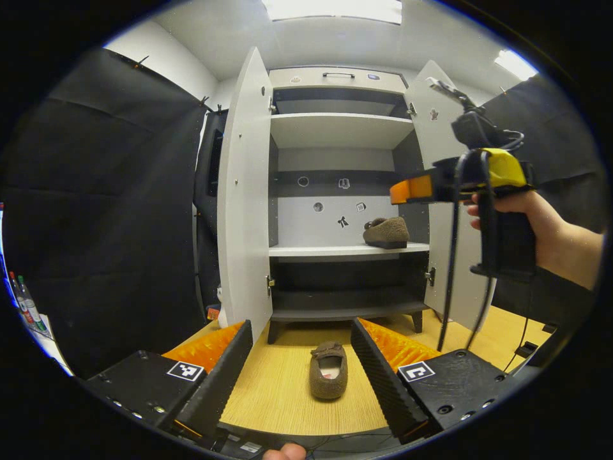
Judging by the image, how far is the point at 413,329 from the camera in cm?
53.1

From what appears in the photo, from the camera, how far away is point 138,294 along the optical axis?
0.621m

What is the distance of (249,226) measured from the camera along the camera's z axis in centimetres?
37.8

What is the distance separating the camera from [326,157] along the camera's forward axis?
0.775 m

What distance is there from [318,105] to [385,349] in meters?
0.844

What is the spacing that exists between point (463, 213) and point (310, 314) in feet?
1.549

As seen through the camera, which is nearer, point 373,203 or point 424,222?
point 424,222

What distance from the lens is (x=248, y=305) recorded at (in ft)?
1.083

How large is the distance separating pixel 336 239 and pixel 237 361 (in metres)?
0.716

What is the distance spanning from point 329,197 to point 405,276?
0.452 meters

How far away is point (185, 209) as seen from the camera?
0.962 metres

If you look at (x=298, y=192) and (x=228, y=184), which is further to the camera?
(x=298, y=192)

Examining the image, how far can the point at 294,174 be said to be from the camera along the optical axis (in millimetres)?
787

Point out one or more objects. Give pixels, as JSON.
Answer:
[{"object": "floor", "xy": [279, 390]}]

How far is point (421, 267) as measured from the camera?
0.550 metres

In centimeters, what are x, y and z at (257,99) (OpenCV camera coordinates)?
(-11.6, -35.3, 38.2)

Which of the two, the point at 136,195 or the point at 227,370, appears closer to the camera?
the point at 227,370

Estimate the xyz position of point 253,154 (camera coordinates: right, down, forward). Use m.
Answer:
(-0.111, -0.180, 0.395)
